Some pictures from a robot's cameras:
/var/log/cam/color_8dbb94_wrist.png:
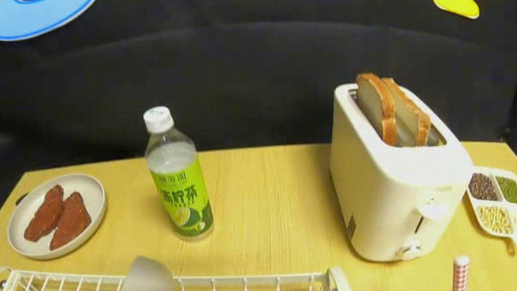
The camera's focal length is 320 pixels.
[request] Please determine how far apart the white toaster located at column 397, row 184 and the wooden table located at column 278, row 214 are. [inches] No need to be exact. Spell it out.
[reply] Eight inches
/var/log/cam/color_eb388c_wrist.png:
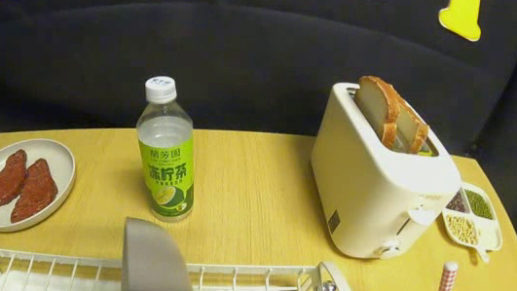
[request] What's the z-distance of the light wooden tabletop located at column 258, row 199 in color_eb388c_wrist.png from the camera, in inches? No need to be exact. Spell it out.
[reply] Eighteen inches
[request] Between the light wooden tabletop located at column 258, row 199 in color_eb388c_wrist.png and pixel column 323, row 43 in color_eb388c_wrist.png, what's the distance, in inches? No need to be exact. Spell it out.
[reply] Fourteen inches
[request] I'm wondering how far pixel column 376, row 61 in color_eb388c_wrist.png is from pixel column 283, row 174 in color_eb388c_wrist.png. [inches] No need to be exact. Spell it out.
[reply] Thirteen inches
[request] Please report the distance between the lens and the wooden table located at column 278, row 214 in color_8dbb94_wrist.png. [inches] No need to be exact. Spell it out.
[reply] Eighteen inches
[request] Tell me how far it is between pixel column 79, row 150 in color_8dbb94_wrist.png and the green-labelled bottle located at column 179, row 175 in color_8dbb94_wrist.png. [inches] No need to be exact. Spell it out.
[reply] Sixteen inches
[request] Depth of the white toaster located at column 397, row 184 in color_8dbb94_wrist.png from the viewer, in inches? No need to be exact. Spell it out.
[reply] Eleven inches
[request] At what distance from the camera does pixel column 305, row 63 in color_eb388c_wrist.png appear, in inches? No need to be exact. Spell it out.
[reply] Twenty-three inches
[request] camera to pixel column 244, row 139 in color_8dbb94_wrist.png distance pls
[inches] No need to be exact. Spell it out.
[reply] Twenty-six inches
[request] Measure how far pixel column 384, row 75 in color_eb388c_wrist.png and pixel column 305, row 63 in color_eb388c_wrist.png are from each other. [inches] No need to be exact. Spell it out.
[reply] Seven inches
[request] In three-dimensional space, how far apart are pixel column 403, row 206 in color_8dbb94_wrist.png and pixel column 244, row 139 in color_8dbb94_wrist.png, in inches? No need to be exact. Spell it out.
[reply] Sixteen inches
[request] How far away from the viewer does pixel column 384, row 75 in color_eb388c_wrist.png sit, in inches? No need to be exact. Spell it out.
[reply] Twenty-five inches
